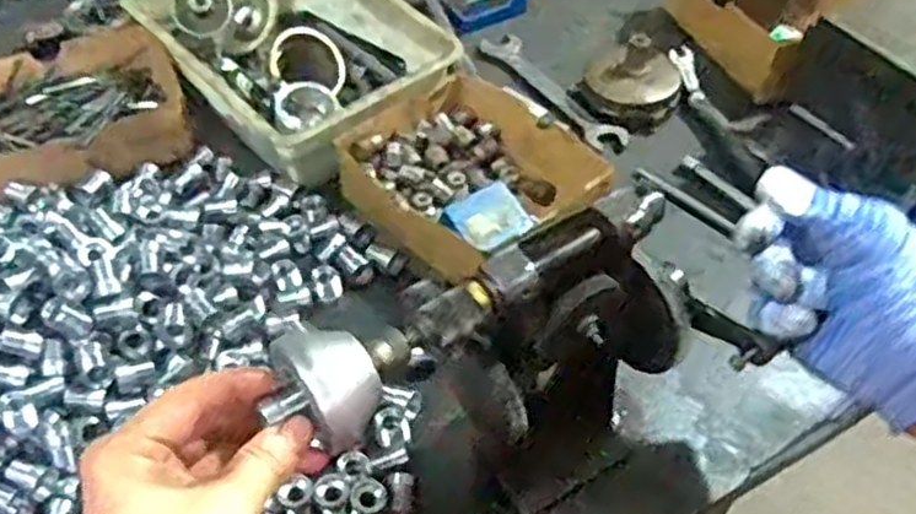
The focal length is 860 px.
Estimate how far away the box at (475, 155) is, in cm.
63.2
